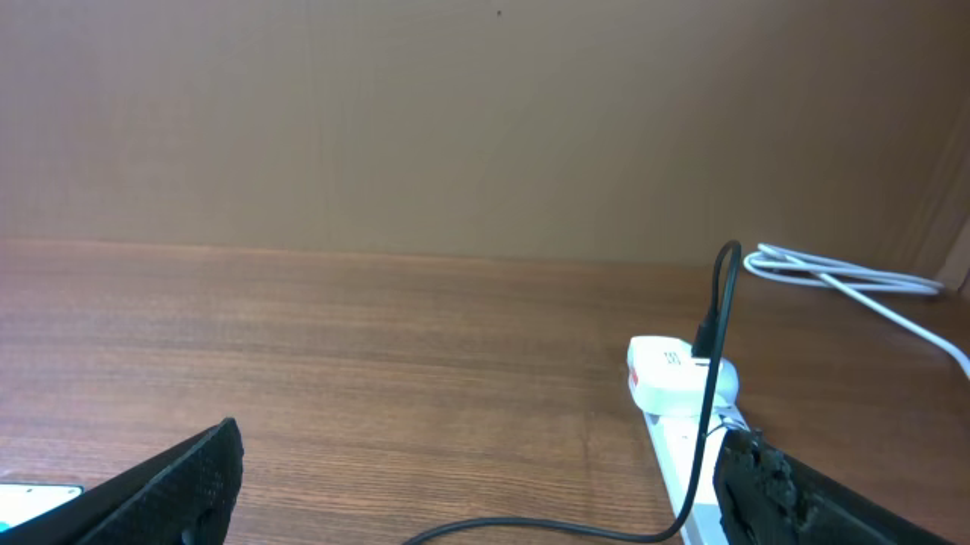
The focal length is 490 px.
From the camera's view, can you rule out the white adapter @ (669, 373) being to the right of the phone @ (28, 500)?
No
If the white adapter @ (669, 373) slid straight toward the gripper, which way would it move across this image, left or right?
Left
